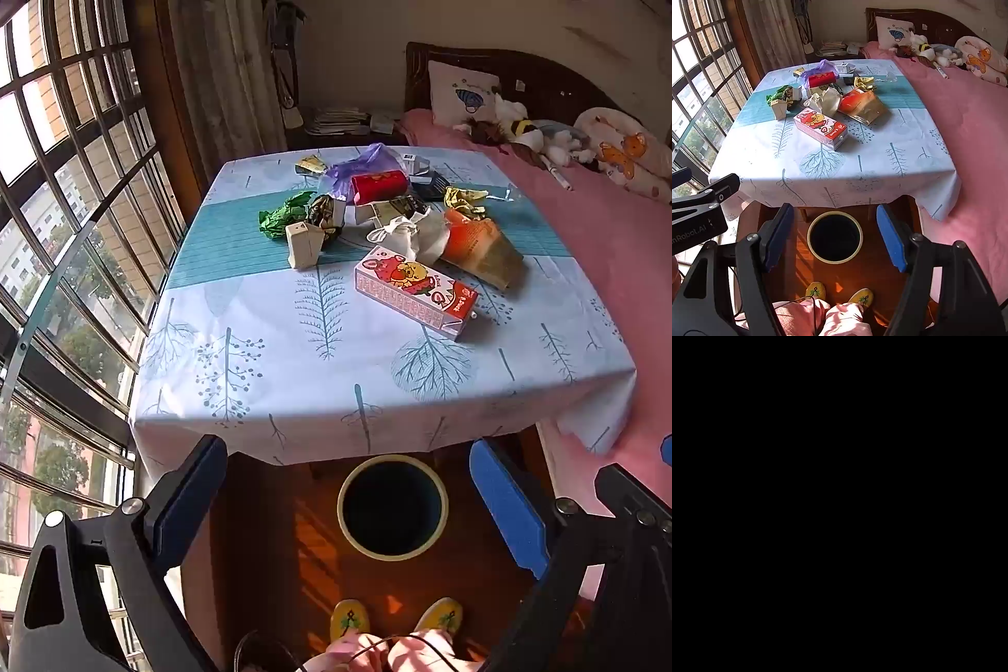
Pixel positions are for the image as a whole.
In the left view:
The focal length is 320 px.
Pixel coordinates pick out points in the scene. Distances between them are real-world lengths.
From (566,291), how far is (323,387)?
1.246 ft

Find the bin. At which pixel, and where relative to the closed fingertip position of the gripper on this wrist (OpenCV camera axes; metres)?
(392, 507), offset (0.139, 0.396, 0.591)

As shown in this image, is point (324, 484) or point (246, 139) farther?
point (246, 139)

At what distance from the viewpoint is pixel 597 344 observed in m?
0.320

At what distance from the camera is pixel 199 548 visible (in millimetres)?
636

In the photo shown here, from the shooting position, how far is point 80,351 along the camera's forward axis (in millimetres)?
487

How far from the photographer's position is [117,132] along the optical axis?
55.4 centimetres

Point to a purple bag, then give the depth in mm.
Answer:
(364, 163), 501 mm

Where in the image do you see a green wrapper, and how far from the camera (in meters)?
[282,218], 0.423 meters

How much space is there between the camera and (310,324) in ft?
1.186

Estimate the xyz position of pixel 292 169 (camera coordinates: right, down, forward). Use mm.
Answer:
(-97, -365, 618)

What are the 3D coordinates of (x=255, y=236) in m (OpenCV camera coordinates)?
(-0.126, -0.157, 0.472)

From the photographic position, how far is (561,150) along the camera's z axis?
978 mm

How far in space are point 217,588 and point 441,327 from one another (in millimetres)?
893

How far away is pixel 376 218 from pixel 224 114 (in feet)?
2.850

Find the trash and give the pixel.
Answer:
(385,218)

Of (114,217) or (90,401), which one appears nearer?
(90,401)

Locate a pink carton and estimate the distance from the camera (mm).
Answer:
[414, 291], 332 mm

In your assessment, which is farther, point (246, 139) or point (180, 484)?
point (246, 139)

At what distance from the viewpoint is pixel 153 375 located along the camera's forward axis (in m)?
0.333

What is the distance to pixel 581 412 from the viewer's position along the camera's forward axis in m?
0.377

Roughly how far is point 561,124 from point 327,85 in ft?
4.005

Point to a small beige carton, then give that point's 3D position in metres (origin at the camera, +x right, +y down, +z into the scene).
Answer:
[304, 247], at (-0.040, -0.113, 0.391)
